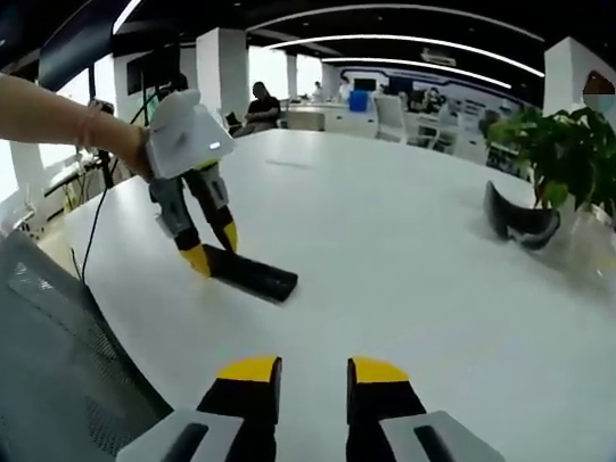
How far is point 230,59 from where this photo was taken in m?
2.937

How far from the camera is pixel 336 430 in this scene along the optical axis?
0.131 meters

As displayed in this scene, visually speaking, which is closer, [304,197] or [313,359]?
[313,359]

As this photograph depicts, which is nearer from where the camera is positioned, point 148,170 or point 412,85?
point 148,170

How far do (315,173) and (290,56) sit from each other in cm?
568.2

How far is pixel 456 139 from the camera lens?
2.040m

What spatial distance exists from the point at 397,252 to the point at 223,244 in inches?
9.29

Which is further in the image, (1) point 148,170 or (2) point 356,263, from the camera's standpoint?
(2) point 356,263

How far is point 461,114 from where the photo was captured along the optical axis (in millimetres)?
2419

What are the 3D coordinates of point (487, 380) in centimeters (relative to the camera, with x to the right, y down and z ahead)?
(16.8, 13.7, 14.3)

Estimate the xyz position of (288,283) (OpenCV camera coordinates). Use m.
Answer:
(-0.021, 0.057, 0.254)

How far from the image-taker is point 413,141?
8.849 ft

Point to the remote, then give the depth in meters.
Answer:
(252, 274), 0.265 meters

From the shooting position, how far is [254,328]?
216mm

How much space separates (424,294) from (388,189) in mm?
313

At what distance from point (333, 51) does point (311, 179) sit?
19.515ft

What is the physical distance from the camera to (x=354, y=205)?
0.437 m

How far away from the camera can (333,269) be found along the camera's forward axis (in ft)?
0.951
